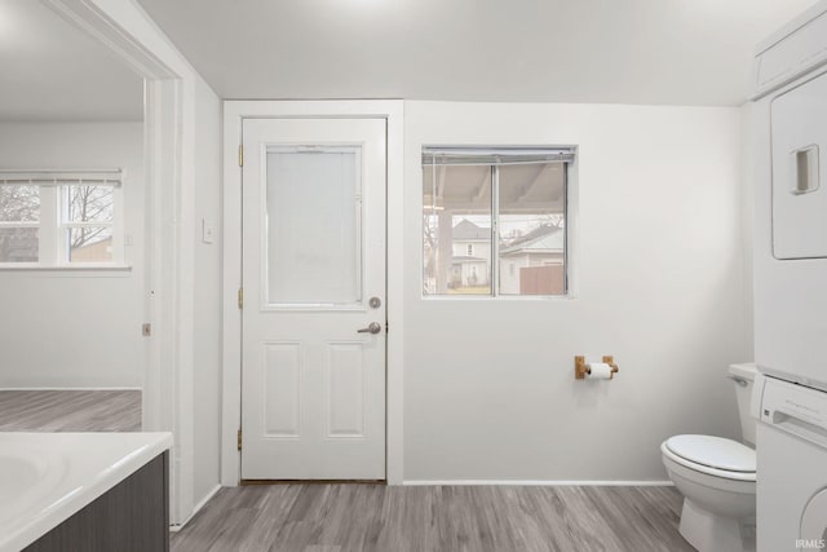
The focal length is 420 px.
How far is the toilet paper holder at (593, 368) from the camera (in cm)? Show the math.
Edges: (573, 367), (618, 367)
Physical size ≈ 24.7 cm
Apparent size = 618 - 573 = 45 px
Depth = focal length * physical size / apparent size = 420 * 24.7 / 45 = 230.5 cm
